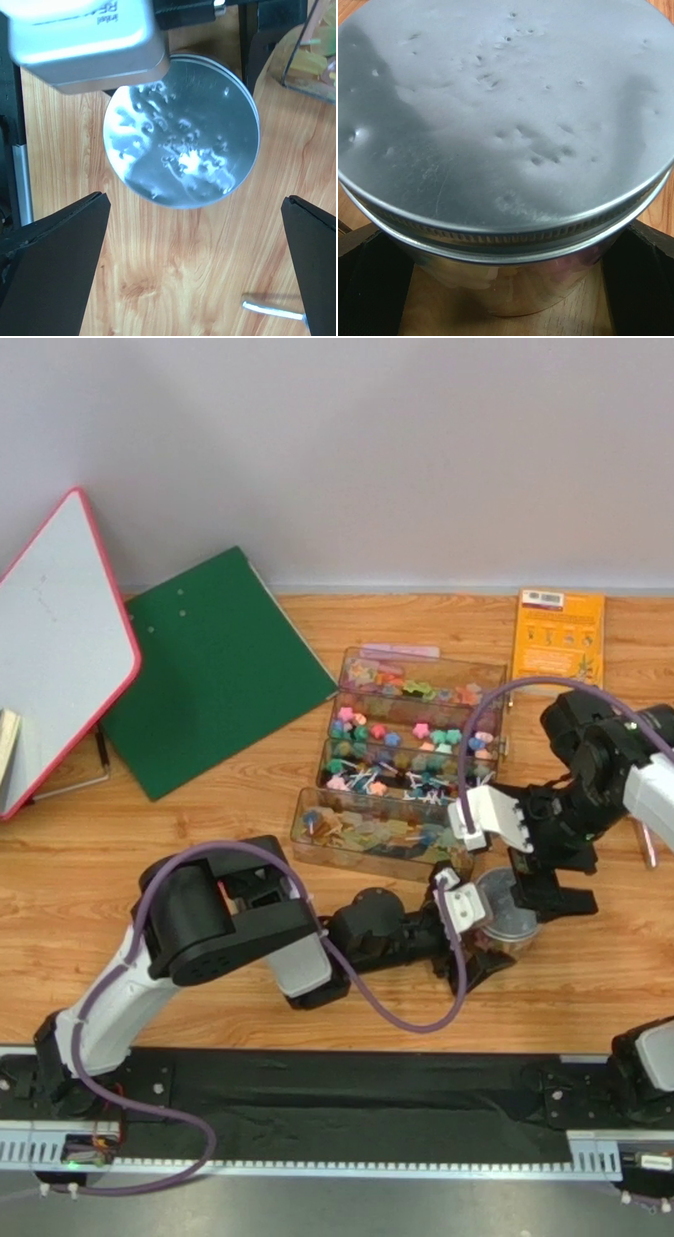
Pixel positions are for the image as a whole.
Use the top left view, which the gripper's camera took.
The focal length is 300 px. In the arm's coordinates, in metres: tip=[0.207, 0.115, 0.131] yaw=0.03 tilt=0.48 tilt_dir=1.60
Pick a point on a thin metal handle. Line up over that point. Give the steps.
Thin metal handle: pixel (272, 309)
Where the gripper would land: (194, 185)
Gap right in the image ≈ 0.085 m
Gap up in the image ≈ -0.209 m
Image right, in the arm's axes = (cos(yaw), sin(yaw)) = (cos(0.03), sin(0.03)) = (1.000, 0.030)
Image up, in the arm's axes = (-sin(yaw), cos(yaw)) = (-0.030, 1.000)
Move = gap right × image right + gap up × image up = 0.085 × (1.000, 0.030) + (-0.209) × (-0.030, 1.000) = (0.091, -0.206) m
New position = tip + move = (0.207, 0.115) + (0.091, -0.206) = (0.298, -0.091) m
Distance to move = √(0.091² + (-0.206)²) = 0.225 m
Already lined up (within 0.02 m)? 0.225 ≥ 0.02, so no
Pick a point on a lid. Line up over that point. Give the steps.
Lid: pixel (181, 140)
Where the gripper would land: (194, 185)
Gap right in the image ≈ -0.006 m
Gap up in the image ≈ 0.025 m
Image right, in the arm's axes = (cos(yaw), sin(yaw)) = (cos(0.03), sin(0.03)) = (1.000, 0.030)
Image up, in the arm's axes = (-sin(yaw), cos(yaw)) = (-0.030, 1.000)
Move = gap right × image right + gap up × image up = -0.006 × (1.000, 0.030) + 0.025 × (-0.030, 1.000) = (-0.007, 0.025) m
New position = tip + move = (0.207, 0.115) + (-0.007, 0.025) = (0.200, 0.140) m
Distance to move = √((-0.007)² + 0.025²) = 0.026 m
Already lined up (within 0.02 m)? 0.026 ≥ 0.02, so no
